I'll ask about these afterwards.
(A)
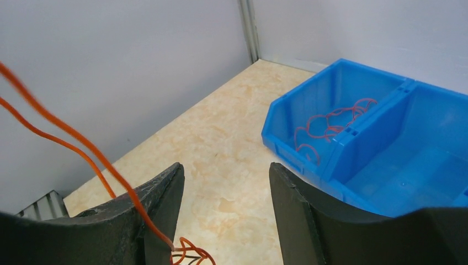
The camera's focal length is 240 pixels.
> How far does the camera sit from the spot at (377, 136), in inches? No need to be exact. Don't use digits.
sixteen inches
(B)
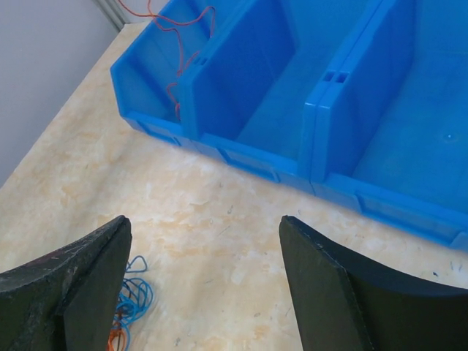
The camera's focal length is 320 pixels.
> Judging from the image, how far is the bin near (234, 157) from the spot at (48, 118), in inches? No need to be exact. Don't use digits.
twenty-two inches
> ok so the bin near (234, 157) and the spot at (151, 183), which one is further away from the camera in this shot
the spot at (151, 183)
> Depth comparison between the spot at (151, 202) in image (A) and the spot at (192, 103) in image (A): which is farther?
the spot at (192, 103) in image (A)
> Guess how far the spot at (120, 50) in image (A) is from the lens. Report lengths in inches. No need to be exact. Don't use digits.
twenty-three inches
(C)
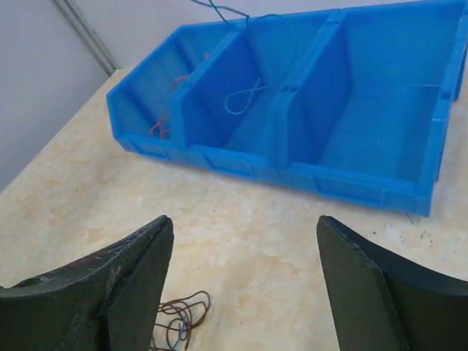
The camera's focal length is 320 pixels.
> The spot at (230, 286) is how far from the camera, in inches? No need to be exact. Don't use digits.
thirteen inches
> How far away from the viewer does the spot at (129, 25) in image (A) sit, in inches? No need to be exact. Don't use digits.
twenty-two inches
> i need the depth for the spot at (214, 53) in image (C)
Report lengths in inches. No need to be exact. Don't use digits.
eighteen inches
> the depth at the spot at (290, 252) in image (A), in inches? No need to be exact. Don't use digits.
four inches
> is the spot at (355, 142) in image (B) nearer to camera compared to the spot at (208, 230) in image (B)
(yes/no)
yes
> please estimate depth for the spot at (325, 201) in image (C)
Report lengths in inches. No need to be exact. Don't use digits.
fourteen inches
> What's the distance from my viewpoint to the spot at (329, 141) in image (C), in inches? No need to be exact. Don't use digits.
sixteen inches
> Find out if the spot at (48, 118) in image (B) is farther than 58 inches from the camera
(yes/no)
no
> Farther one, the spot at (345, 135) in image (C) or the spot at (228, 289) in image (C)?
the spot at (345, 135) in image (C)
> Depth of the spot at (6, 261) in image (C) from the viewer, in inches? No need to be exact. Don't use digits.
twenty inches
